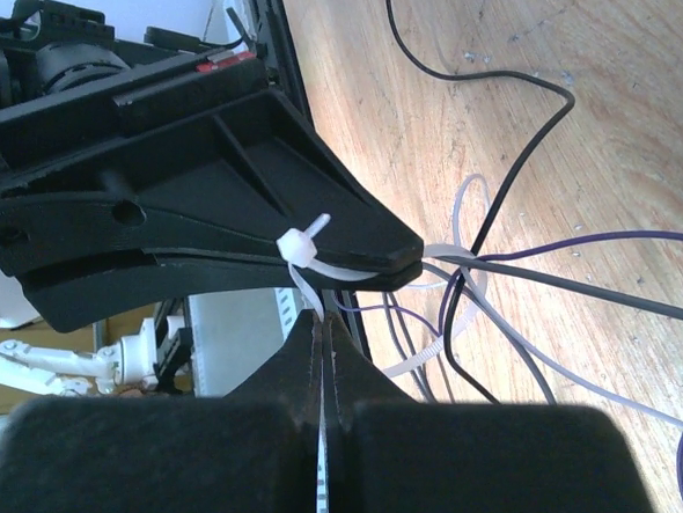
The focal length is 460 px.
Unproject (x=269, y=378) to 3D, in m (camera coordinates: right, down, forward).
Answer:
(-0.014, 0.024, 0.088)

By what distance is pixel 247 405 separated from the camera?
34mm

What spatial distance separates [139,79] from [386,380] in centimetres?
12.7

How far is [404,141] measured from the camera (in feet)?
0.94

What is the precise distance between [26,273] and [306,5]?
368mm

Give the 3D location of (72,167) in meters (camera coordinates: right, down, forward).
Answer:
(-0.080, -0.027, 0.134)

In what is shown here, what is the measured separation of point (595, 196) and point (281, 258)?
0.437ft

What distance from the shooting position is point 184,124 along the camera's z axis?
0.15 meters

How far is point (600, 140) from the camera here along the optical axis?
0.598ft

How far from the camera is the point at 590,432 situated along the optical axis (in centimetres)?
3.3

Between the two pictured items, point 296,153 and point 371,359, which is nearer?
point 296,153

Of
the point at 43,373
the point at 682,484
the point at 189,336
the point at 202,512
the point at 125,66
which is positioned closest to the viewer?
the point at 202,512

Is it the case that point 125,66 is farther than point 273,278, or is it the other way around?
point 125,66

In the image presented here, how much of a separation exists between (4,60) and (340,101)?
22.3 centimetres

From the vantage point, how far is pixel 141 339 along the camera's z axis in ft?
3.36

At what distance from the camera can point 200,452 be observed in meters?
0.03

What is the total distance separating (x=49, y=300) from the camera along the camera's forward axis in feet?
0.47
